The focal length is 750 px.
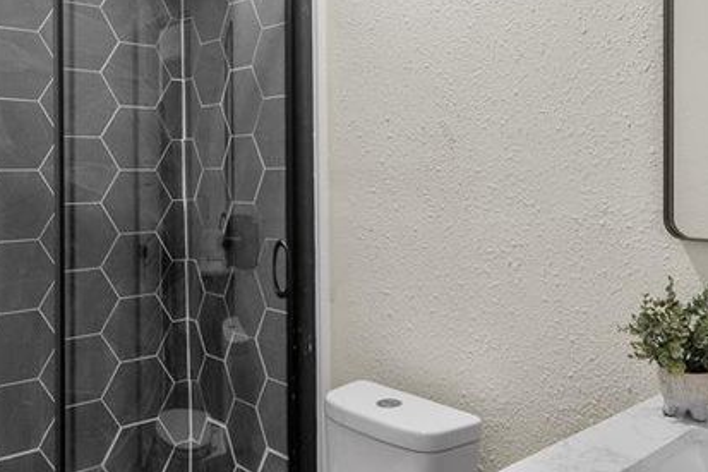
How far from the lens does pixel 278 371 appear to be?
2.08 meters

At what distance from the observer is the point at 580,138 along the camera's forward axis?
146cm

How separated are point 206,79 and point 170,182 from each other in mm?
272

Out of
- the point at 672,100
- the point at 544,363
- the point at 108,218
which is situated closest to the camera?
the point at 672,100

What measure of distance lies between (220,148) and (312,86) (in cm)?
35

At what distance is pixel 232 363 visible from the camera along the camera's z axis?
2021mm

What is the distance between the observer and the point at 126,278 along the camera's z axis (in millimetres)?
1923

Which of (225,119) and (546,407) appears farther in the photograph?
(225,119)

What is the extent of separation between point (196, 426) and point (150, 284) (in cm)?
38

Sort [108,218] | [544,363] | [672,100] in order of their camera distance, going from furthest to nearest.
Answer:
[108,218] > [544,363] > [672,100]

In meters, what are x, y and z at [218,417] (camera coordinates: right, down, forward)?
(-0.34, 0.46, 2.02)

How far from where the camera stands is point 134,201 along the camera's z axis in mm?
1900

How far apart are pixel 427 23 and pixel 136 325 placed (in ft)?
3.39

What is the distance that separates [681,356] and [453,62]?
0.84 metres

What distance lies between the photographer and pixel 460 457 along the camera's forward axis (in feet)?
5.25

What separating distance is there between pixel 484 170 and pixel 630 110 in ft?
1.25

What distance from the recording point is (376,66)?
193 centimetres

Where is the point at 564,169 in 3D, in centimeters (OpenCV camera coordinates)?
(43, -14, 150)

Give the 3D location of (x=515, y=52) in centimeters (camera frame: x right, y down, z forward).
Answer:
(35, -40, 157)

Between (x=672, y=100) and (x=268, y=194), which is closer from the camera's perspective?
(x=672, y=100)

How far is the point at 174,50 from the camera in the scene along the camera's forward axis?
1.86 m

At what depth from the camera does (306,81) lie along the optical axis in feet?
6.89
